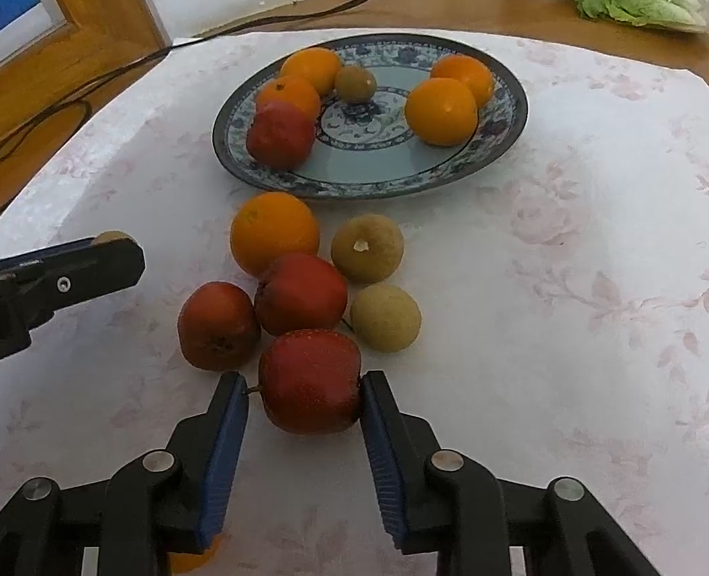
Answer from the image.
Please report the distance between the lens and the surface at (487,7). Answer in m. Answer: 0.332 metres
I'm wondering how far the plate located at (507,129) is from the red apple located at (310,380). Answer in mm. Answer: 155 millimetres
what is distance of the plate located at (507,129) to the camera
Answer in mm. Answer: 185 millimetres
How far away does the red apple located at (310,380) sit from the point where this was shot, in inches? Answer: 4.3 inches
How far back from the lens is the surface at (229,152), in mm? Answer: 203 millimetres
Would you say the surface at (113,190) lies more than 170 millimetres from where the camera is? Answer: yes
